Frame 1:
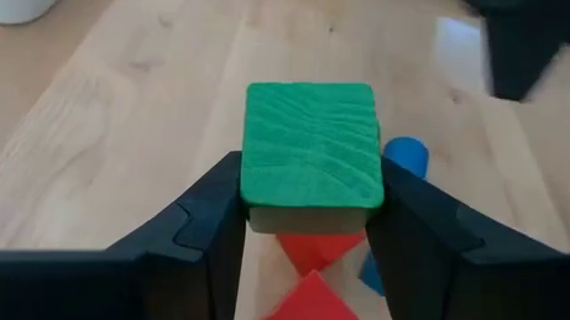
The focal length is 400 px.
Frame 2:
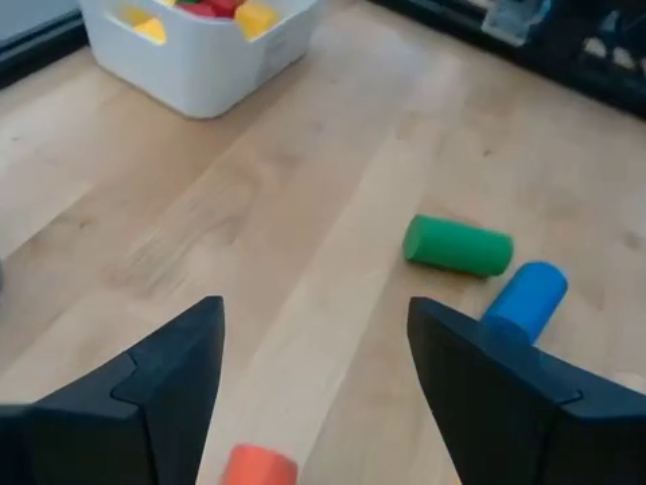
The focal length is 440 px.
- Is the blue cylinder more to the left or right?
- Right.
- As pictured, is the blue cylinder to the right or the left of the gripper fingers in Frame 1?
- Right.
